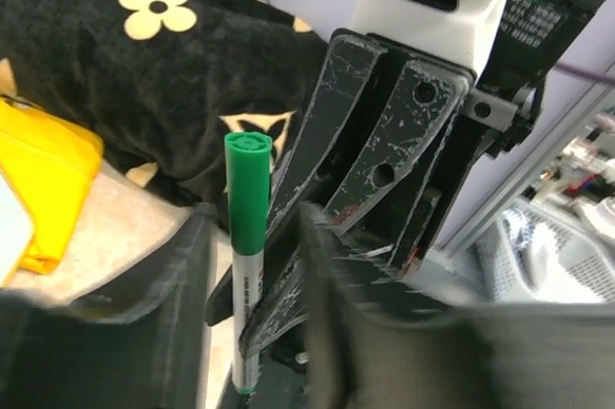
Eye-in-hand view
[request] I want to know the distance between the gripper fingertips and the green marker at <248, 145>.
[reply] Roughly 36 mm
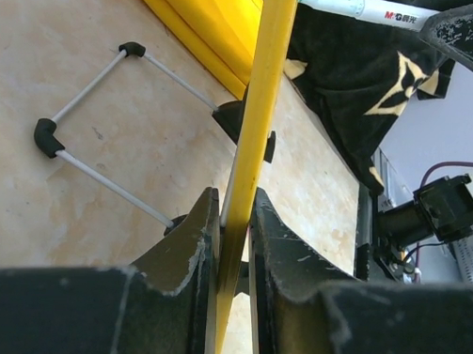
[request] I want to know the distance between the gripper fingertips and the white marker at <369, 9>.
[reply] Roughly 103 mm
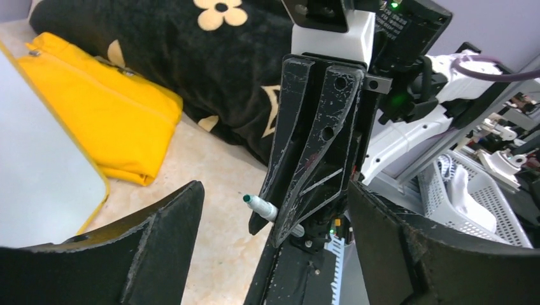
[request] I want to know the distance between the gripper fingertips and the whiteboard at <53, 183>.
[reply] Roughly 315 mm
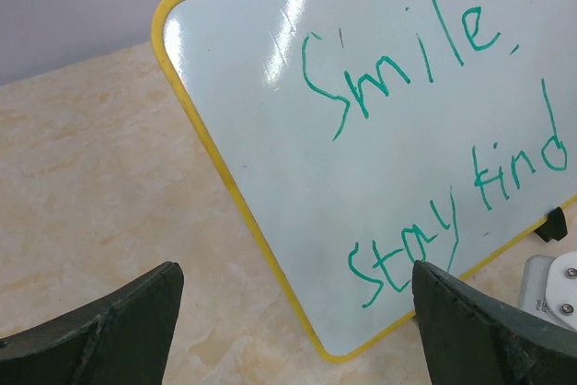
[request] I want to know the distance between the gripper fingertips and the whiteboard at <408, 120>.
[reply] Roughly 171 mm
